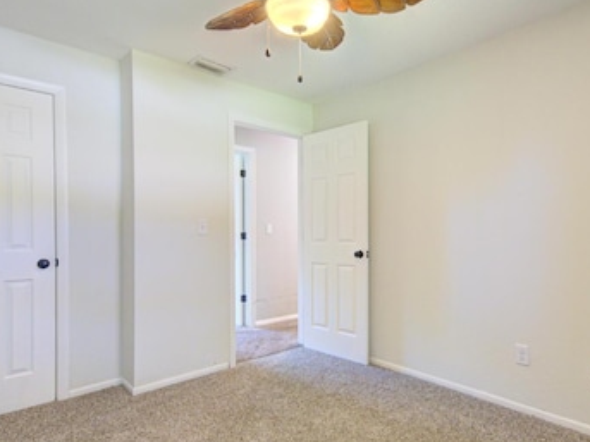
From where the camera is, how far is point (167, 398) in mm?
2896

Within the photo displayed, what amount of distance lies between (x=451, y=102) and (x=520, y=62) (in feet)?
1.66

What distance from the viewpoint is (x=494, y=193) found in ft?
8.41

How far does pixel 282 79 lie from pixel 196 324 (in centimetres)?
204

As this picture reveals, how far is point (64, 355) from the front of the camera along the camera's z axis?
2.95 metres

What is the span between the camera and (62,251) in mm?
2957

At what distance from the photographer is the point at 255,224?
492 cm

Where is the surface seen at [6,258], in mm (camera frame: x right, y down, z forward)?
(-1734, 234, 2778)

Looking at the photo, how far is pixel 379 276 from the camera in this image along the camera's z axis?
3.35m

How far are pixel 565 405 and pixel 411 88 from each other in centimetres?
231

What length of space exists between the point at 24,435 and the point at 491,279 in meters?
2.83

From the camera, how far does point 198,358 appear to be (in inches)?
130

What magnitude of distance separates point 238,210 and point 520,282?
3.26 meters

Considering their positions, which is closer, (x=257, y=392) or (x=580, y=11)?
(x=580, y=11)

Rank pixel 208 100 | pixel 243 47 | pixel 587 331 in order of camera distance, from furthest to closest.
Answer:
pixel 208 100 > pixel 243 47 > pixel 587 331

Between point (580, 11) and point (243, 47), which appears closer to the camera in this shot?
point (580, 11)

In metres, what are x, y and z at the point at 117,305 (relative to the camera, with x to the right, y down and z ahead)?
(-1.24, 0.61, 3.17)

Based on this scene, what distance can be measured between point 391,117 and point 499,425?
2.25 m

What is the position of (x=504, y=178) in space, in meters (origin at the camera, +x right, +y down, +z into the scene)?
(1.33, -0.27, 2.51)

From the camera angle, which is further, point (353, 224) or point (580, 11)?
point (353, 224)

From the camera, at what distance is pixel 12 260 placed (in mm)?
2799

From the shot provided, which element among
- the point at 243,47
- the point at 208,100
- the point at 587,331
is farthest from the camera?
the point at 208,100

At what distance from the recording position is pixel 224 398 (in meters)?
2.86
